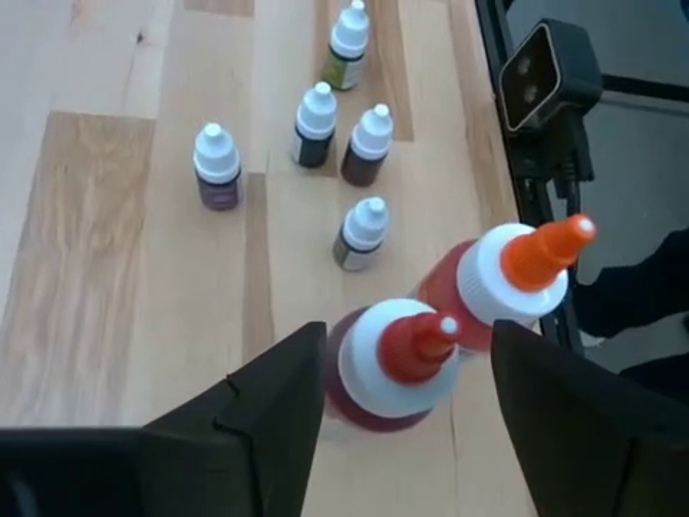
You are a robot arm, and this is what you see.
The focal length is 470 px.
A robot computes the horizontal offset from the orange-tipped bottle at <497, 279> to the red-tipped bottle at <391, 349> in image pixels, with x increasing rightward. Is that offset negative or positive?
negative

To centre the orange-tipped bottle at <497, 279> in the photo, should the camera be panned left or right?
right

